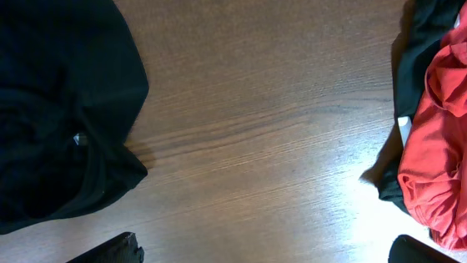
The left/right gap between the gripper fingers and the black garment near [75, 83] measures 19.2 cm to the left.
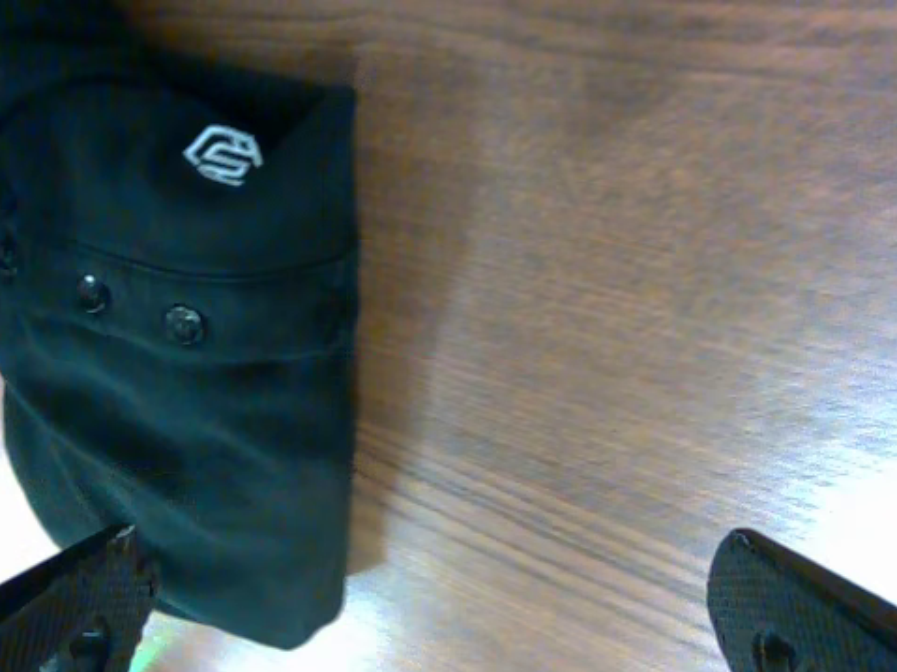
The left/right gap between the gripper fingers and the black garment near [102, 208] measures 9.7 cm to the left.
